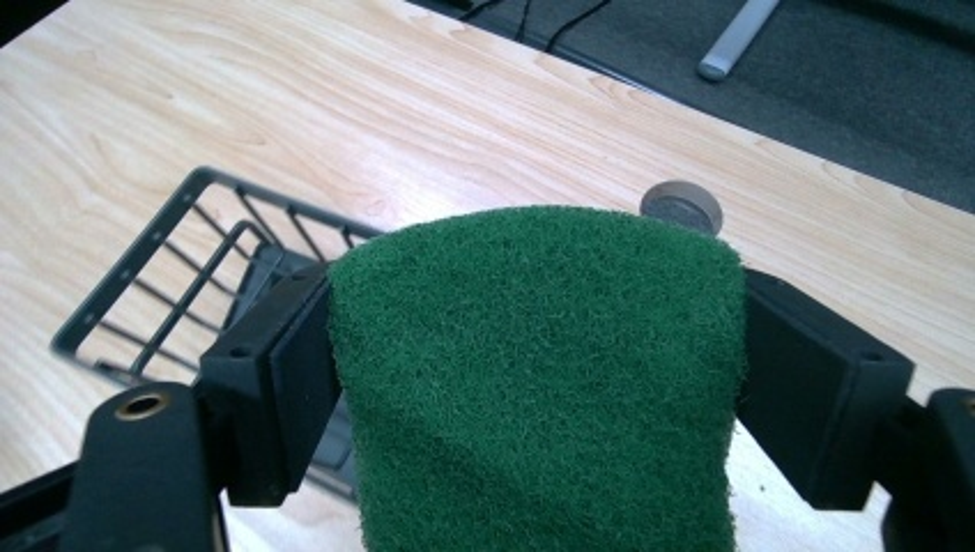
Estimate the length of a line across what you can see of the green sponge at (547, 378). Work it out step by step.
Physical size ≈ 6.7 cm
Edge pixels: (341, 378), (741, 378)
Apparent size = 741 − 341 = 400 px
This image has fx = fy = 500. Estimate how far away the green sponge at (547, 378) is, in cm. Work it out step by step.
Distance = focal length × physical size ÷ apparent size = 500 × 6.7 ÷ 400 = 8.4 cm
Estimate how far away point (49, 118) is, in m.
0.378
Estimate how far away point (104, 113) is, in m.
0.378
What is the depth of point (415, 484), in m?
0.080
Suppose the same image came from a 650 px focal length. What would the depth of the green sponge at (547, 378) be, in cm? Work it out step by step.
Distance = focal length × physical size ÷ apparent size = 650 × 6.7 ÷ 400 = 10.9 cm
